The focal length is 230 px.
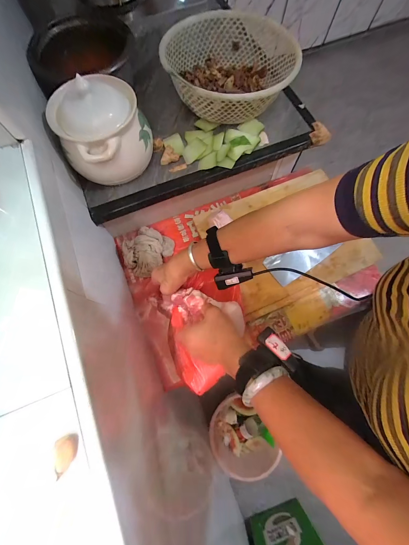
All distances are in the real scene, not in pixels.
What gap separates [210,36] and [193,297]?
0.645 m

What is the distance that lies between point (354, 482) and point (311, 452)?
37 millimetres

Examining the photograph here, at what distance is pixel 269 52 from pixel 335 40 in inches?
84.13

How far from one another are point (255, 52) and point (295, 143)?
0.890 feet

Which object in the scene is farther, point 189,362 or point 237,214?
point 237,214

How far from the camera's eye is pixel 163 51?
1.597 feet

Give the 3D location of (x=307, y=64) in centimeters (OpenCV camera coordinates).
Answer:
(80.7, -163.3, 177.8)

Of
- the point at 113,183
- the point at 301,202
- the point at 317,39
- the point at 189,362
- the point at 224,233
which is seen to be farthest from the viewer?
the point at 317,39

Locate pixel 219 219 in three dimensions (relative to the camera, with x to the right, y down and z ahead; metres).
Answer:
(0.035, -0.126, 0.537)

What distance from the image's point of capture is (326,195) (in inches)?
10.69

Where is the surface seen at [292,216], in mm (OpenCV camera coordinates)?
(115, -73, 297)

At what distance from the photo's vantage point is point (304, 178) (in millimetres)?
636

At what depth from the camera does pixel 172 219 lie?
621 mm

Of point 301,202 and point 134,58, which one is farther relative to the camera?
point 134,58

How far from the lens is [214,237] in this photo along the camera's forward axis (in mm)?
383

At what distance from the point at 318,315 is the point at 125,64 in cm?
69.4

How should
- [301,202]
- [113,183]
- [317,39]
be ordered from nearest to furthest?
[301,202] < [113,183] < [317,39]

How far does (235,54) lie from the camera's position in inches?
23.31

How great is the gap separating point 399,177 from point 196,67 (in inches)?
23.58

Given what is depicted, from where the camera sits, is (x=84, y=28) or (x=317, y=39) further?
(x=317, y=39)

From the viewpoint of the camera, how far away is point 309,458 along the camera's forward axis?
223mm

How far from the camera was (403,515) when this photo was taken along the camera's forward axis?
0.172 m

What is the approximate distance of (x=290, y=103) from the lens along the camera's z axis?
0.545 meters
